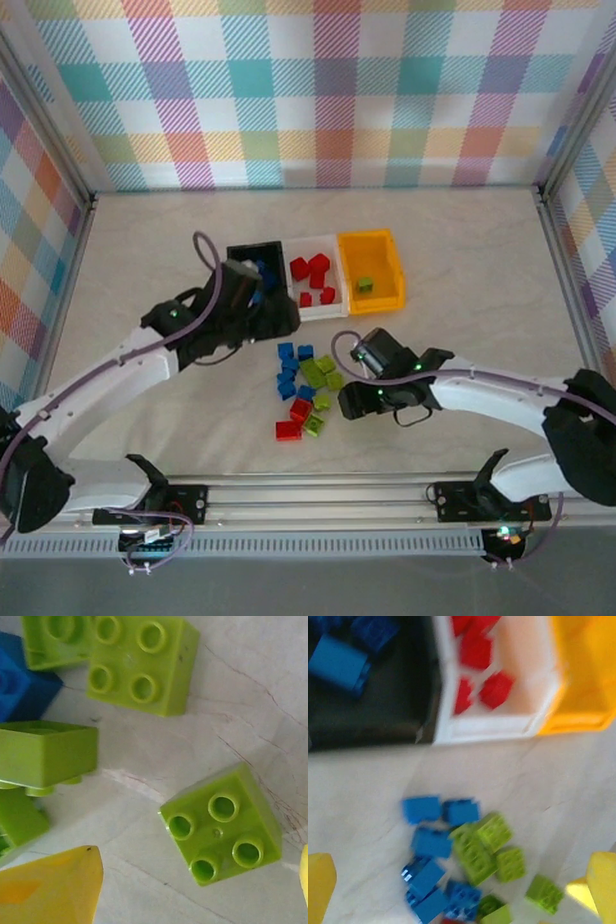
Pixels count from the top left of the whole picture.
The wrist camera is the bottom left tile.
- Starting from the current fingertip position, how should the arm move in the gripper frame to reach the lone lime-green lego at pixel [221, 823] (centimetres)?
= 0.7 right / 0.9 up / 0.7 forward
